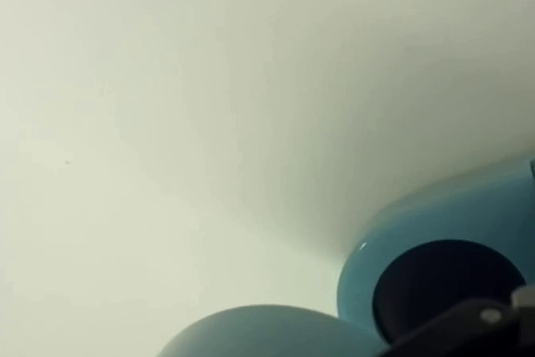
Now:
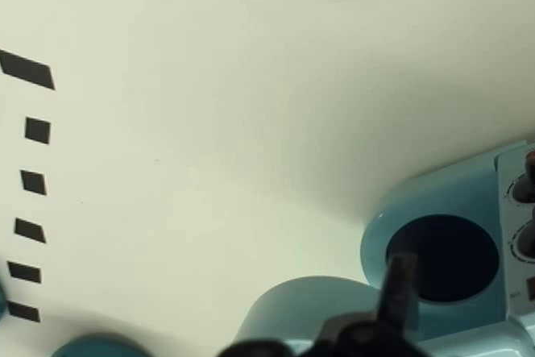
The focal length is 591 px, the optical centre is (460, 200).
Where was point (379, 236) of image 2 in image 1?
[365, 270]
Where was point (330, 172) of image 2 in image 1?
[302, 185]
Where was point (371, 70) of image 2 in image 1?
[364, 42]
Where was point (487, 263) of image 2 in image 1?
hidden
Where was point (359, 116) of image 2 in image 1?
[346, 107]
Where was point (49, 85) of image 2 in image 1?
out of view
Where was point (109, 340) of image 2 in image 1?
out of view
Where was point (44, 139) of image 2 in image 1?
out of view
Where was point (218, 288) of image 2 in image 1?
[140, 350]
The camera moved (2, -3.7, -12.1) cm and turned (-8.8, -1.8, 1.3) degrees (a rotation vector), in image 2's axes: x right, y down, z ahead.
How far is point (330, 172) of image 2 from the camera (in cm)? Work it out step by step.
Match in image 1: (302, 185)
Lens distortion: small
Corrected for the turn = (302, 185) rotated by (8.8, 1.8, -1.3) degrees = (318, 97)
Shift in y = 97 - 172 = -75 px
Pixels from centre = 97 - 200 = -103 px
Depth = (focal length * move down - pixels from centre * move ahead) / shift = (591 * (-3.7) - (-103) * (-12.1)) / (-75) = (-2186.7 - 1246.3) / (-75) = -3433 / (-75) = 45.8 cm
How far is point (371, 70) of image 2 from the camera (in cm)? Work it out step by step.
Match in image 1: (364, 42)
Lens distortion: small
Corrected for the turn = (364, 42) rotated by (8.8, 1.8, -1.3) degrees = (373, -57)
Shift in y = -57 - 70 = -127 px
Pixels from centre = -57 - 200 = -257 px
Depth = (focal length * move down - pixels from centre * move ahead) / shift = (591 * (-3.7) - (-257) * (-12.1)) / (-127) = (-2186.7 - 3109.7) / (-127) = -5296.4 / (-127) = 41.7 cm
